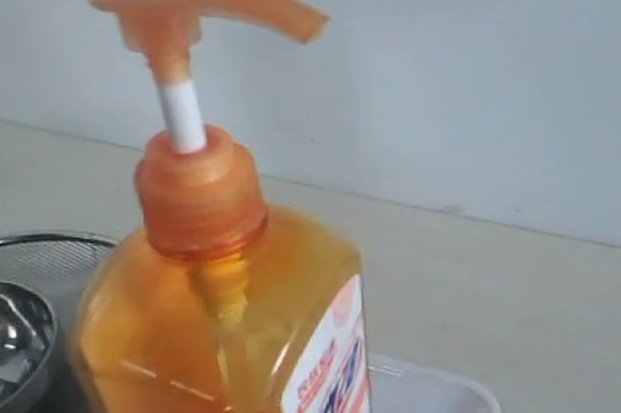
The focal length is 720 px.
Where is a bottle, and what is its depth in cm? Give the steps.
Location: (220, 339)
Edge pixels: (88, 287), (360, 269)
Size in the image = √((360 - 88)² + (287 - 269)²) = 273 px
True size ≈ 9.3 cm
Depth = focal length × true size / size in the image = 720 × 9.3 / 273 = 24.5 cm
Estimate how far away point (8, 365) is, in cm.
43.3
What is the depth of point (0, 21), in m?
0.687
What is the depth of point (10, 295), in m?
0.451
